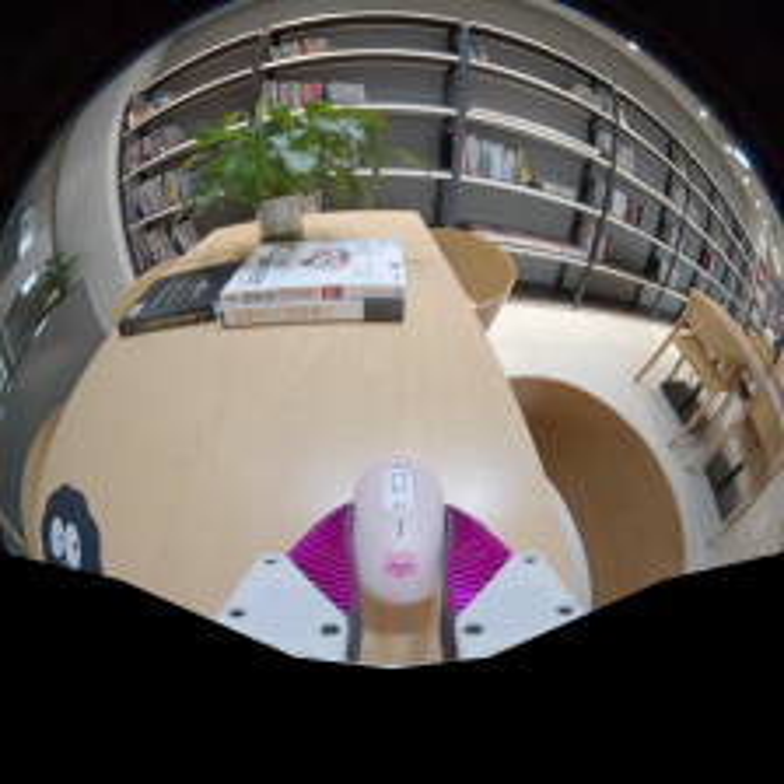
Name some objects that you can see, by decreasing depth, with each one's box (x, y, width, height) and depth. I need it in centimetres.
wooden chair: [430, 228, 88, 101], 73.7 cm
white book: [217, 238, 189, 66], 42.0 cm
black book: [119, 262, 123, 74], 41.3 cm
white book: [220, 298, 186, 28], 39.8 cm
wooden chair: [511, 378, 175, 231], 30.1 cm

